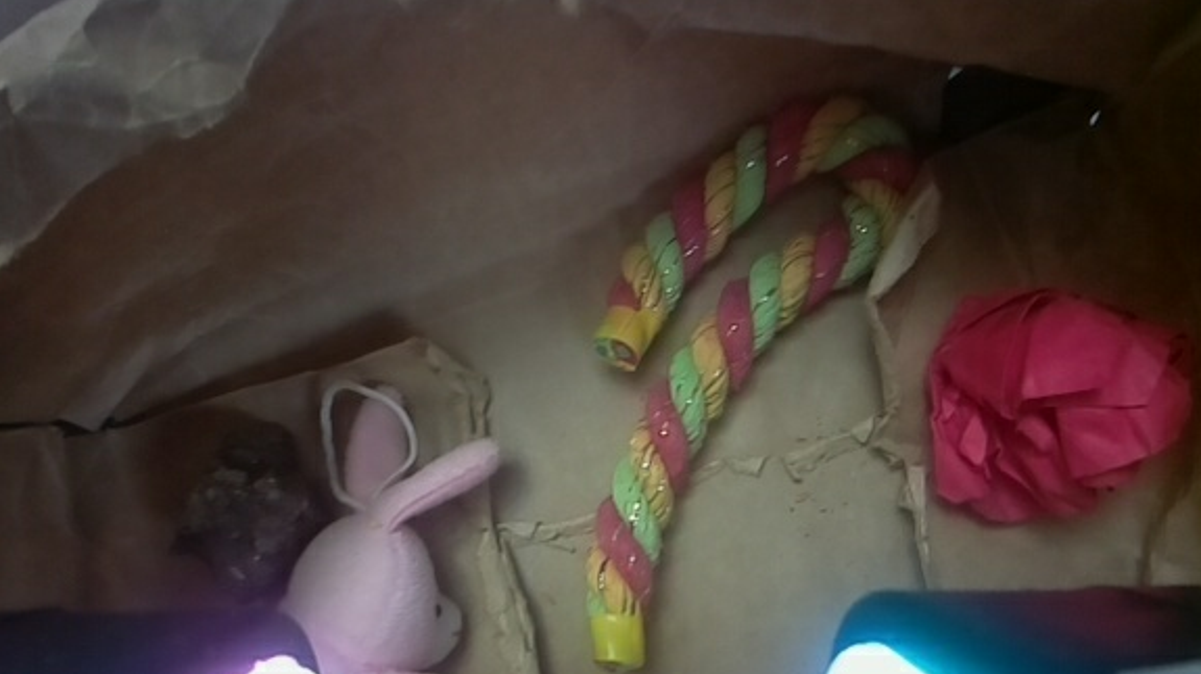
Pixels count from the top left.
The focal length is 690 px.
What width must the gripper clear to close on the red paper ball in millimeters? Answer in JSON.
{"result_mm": 53}
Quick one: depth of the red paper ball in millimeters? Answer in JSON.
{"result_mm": 139}
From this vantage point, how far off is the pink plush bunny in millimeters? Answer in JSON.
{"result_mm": 154}
